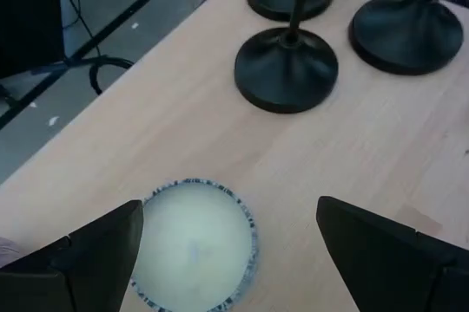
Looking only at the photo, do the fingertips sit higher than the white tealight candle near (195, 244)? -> yes
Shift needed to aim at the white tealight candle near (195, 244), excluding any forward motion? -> 13 millimeters to the left / 24 millimeters down
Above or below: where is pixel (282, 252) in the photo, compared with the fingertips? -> below
